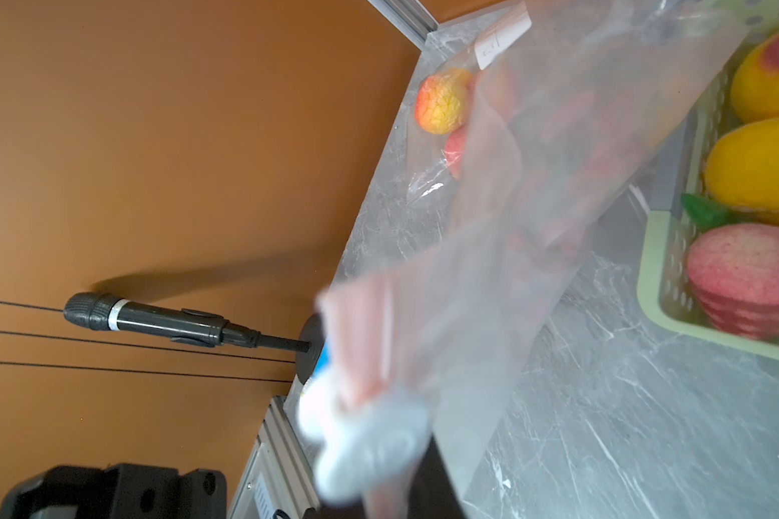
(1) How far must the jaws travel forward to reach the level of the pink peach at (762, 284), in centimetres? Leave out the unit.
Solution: 8.7
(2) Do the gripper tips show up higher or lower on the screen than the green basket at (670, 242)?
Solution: lower
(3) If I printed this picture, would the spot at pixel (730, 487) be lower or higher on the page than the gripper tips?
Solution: lower
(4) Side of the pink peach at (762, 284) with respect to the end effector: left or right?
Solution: right
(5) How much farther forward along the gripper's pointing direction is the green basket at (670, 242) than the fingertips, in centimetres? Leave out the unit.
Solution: 11.7
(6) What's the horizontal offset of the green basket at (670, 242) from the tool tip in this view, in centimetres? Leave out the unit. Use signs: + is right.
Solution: 16.8
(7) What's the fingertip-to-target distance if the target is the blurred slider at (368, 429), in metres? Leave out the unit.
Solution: 0.020
